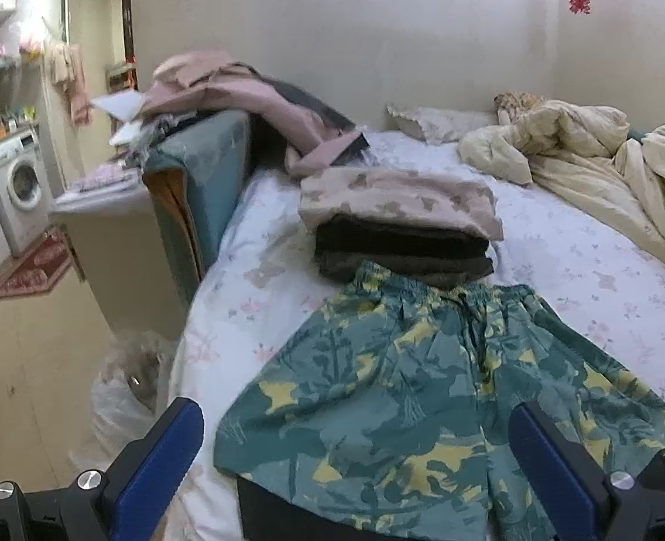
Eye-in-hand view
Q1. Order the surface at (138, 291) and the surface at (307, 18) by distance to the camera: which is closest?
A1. The surface at (138, 291), I think.

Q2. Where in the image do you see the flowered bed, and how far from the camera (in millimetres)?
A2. (616, 298), 471 millimetres

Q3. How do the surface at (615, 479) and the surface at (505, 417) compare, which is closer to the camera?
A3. It looks like the surface at (615, 479) is nearer.

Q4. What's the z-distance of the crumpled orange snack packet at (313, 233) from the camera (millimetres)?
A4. The camera can't see the crumpled orange snack packet from here.

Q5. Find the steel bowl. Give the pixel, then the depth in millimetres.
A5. I don't see the steel bowl anywhere in the frame.

